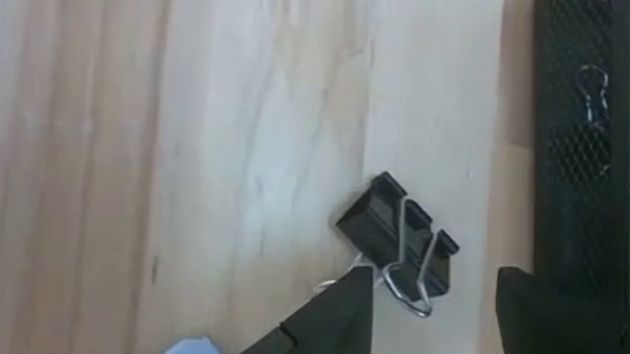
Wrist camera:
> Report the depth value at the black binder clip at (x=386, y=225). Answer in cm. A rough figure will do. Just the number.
13
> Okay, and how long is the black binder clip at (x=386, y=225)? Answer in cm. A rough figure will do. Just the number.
4
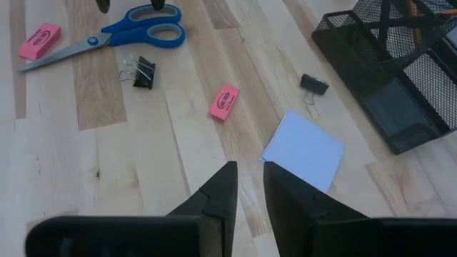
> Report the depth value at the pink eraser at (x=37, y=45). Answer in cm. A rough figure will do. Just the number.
25
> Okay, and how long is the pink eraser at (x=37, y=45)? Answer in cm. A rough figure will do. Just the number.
5
